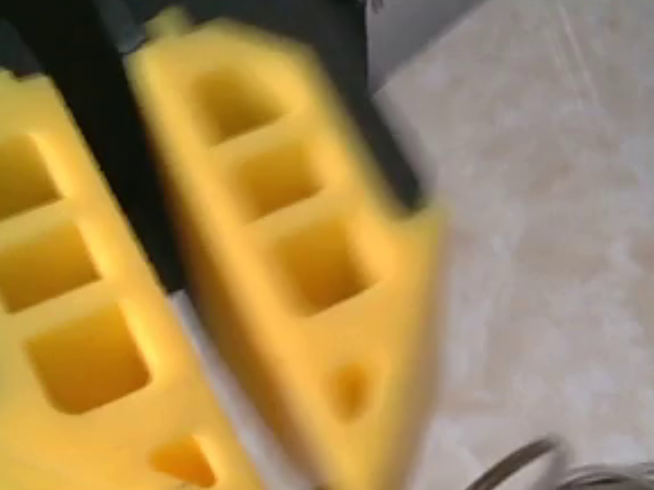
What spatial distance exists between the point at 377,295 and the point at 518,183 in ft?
1.78

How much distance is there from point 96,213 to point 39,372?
19mm

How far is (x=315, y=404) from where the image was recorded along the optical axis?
9.5 cm

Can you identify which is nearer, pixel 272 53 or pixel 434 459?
pixel 272 53

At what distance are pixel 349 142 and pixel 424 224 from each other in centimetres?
1.4

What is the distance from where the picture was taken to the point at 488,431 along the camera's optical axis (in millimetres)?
488

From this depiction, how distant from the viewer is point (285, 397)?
10.0 centimetres

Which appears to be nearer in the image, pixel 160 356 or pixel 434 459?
pixel 160 356

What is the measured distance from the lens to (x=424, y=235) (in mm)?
105

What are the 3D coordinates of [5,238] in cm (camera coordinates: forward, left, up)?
(9.8, 3.5, 0.1)

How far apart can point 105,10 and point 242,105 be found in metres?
0.02

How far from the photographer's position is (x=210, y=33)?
116 millimetres

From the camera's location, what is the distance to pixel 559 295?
53.5 centimetres

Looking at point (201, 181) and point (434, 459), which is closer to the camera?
point (201, 181)

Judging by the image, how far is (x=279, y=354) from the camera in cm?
9.8

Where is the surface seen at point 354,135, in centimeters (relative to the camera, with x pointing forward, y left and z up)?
(11.0, -0.3, 1.3)

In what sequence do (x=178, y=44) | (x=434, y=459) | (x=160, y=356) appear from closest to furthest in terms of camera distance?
(x=160, y=356) < (x=178, y=44) < (x=434, y=459)

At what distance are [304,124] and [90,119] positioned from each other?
4.2 centimetres

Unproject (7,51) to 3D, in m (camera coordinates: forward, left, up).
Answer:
(0.115, 0.041, 0.025)

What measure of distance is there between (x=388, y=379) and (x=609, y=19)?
2.238 feet

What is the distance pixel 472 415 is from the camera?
501mm

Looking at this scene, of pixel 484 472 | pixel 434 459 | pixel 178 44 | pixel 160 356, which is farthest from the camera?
pixel 434 459

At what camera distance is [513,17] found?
0.78 metres
